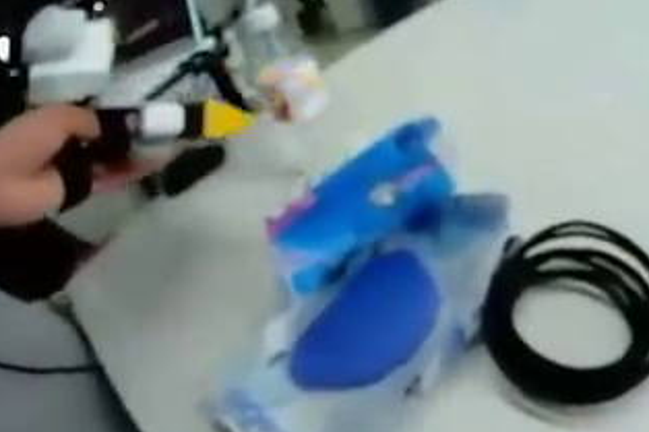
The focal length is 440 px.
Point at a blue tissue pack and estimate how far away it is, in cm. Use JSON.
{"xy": [387, 255], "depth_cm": 29.5}
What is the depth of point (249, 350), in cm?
28.9
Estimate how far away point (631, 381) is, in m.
0.18
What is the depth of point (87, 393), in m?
0.30
